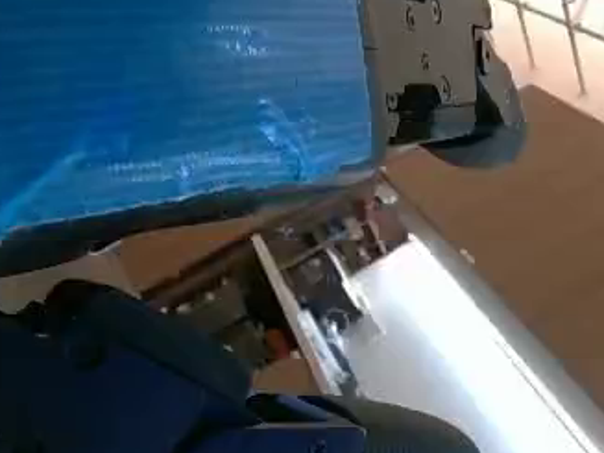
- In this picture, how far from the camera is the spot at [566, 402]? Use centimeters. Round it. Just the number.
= 214
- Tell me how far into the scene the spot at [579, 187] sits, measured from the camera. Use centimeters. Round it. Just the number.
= 288
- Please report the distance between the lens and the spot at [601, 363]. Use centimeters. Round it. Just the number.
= 213
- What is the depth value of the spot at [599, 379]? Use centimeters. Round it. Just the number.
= 209
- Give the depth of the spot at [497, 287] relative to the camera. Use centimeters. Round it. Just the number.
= 262
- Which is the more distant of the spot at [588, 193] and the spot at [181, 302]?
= spot at [181, 302]
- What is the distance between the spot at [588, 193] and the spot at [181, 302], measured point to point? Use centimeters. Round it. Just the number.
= 195
